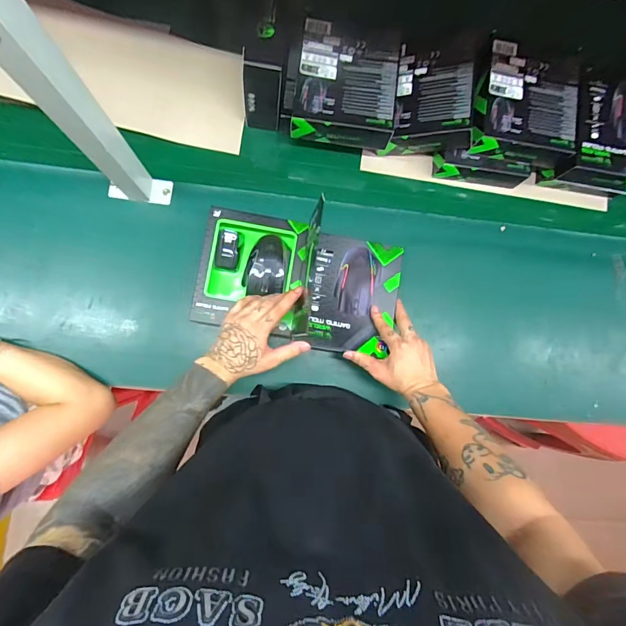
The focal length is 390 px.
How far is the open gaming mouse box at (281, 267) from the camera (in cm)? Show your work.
Opposite edges: (202, 251), (399, 289)
Real span ≈ 32.2 cm
Span in pixels = √((399 − 202)² + (289 − 251)²) = 201 px
Distance from the camera = focal length × real span ÷ span in pixels = 390 × 32.2 ÷ 201 = 62.5 cm
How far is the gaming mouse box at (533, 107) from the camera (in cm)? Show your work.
Opposite edges: (508, 39), (508, 161)
Real span ≈ 20.2 cm
Span in pixels = 161 − 39 = 122 px
Distance from the camera = focal length × real span ÷ span in pixels = 390 × 20.2 ÷ 122 = 64.6 cm
